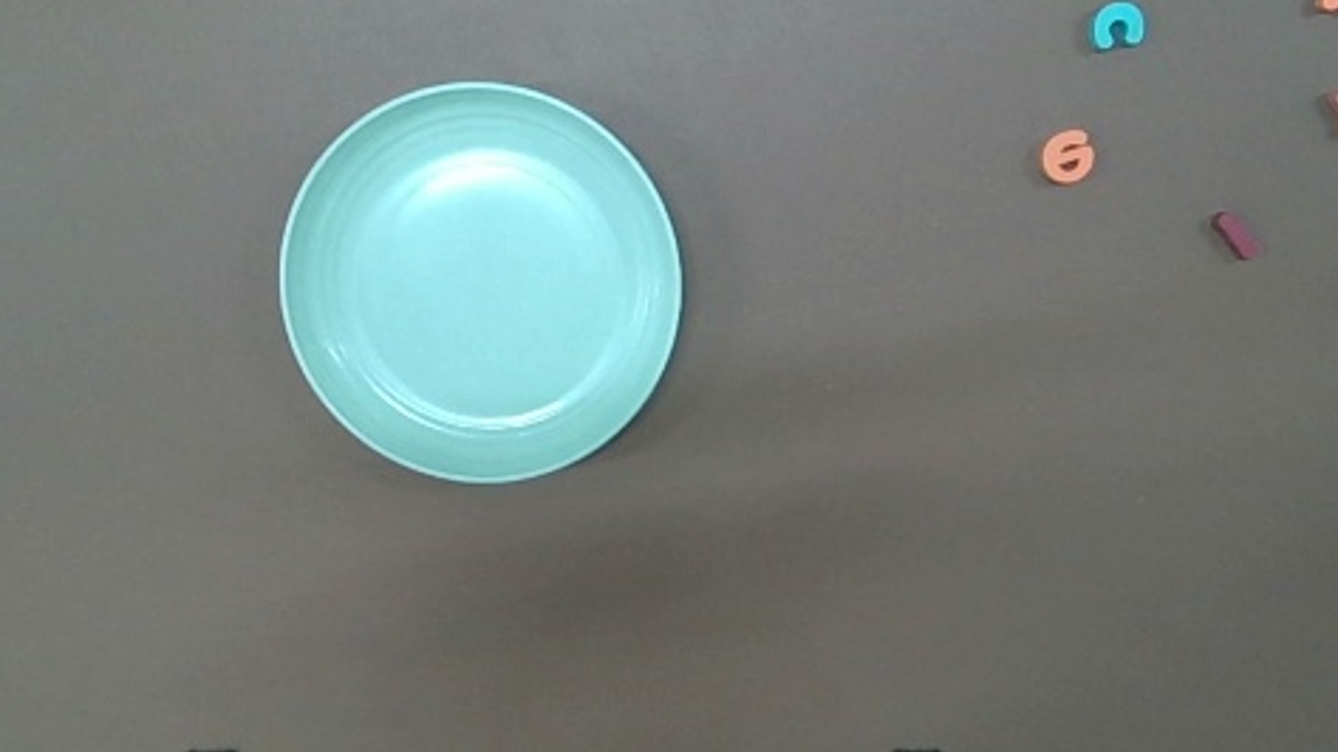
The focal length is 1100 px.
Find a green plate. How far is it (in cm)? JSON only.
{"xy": [479, 281], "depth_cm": 55.5}
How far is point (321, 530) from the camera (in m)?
0.585
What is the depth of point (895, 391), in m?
0.570
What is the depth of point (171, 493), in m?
0.582
